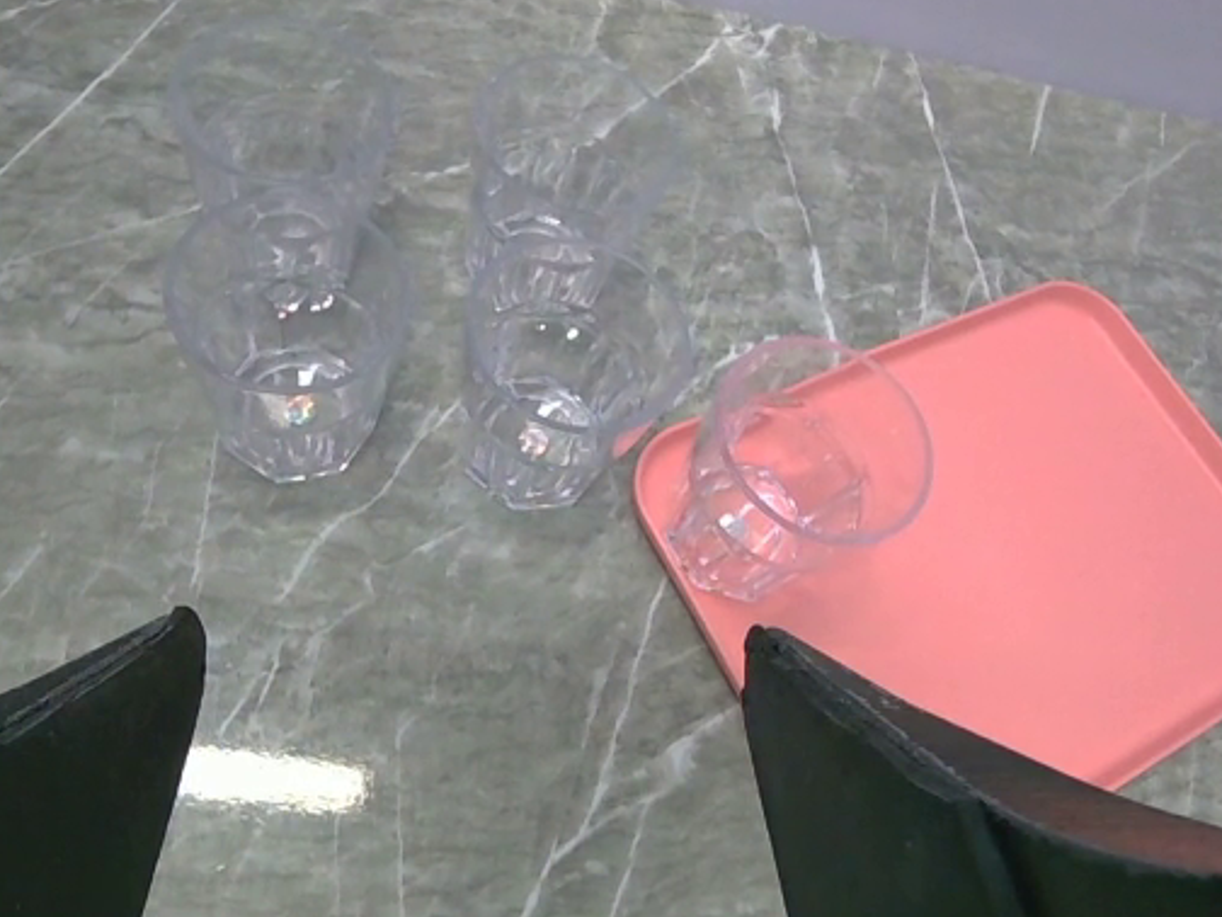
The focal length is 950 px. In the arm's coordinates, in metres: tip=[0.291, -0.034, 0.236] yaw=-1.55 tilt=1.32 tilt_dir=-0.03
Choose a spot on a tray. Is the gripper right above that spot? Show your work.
Tray: pixel (1080, 602)
Spot straight below the gripper: (377, 830)
Offset right in the picture ~ 0.316 m
Offset up in the picture ~ 0.109 m
Picture right, in the arm's axes = (cos(yaw), sin(yaw)) = (cos(-1.55), sin(-1.55)) = (0.021, -1.000)
Picture up, in the arm's axes = (-sin(yaw), cos(yaw)) = (1.000, 0.021)
Move = offset right * picture right + offset up * picture up = 0.316 * (0.021, -1.000) + 0.109 * (1.000, 0.021) = (0.116, -0.314) m
Target = tip + move = (0.291, -0.034) + (0.116, -0.314) = (0.407, -0.348) m
Length of the move = sqrt(0.116**2 + (-0.314)**2) = 0.335 m
Lined up (within 0.02 m)? 0.335 >= 0.02, so no
